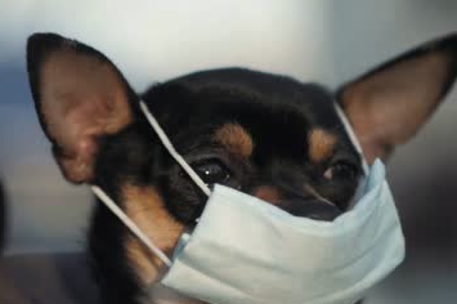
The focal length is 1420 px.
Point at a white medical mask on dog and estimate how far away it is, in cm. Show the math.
Pixel: (281, 253)
Endpoints: (95, 193), (402, 255)
Apparent size = √((402 − 95)² + (255 − 193)²) = 313 px
Physical size ≈ 14.5 cm
Depth = focal length × physical size ÷ apparent size = 1420 × 14.5 ÷ 313 = 65.8 cm
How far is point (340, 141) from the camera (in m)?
0.72
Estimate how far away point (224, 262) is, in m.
0.66
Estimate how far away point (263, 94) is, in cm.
71.5
